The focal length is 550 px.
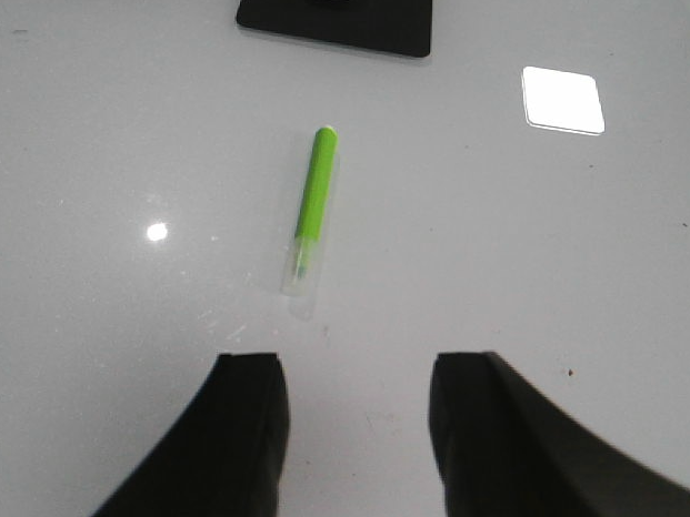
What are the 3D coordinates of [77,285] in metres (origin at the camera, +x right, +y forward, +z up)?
(-0.156, 0.323, -0.016)

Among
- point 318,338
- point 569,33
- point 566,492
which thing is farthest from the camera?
point 569,33

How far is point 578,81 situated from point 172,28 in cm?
34.0

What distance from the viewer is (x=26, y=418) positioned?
285mm

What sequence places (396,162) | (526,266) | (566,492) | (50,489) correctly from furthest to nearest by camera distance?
(396,162) → (526,266) → (50,489) → (566,492)

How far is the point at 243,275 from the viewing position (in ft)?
1.113

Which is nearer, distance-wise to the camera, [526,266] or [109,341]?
[109,341]

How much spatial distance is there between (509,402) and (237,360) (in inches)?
2.04

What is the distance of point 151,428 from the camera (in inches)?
11.41

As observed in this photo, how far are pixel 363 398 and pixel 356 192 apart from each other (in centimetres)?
14.4

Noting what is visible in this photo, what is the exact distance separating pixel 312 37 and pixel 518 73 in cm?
17.6

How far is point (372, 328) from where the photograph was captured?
0.333 meters

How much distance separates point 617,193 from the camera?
41.0 cm

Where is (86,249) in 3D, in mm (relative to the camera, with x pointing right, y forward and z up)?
(-157, 335, 6)

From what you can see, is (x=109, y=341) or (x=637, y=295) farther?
(x=637, y=295)

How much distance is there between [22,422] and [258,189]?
0.190 meters

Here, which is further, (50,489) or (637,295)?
(637,295)

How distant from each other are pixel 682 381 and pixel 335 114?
294 millimetres

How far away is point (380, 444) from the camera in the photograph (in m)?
0.300

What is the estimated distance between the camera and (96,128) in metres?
0.380

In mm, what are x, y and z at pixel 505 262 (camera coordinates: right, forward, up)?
(107, 367, -3)

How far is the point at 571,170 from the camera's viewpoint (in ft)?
1.365

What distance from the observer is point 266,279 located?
34.0 cm
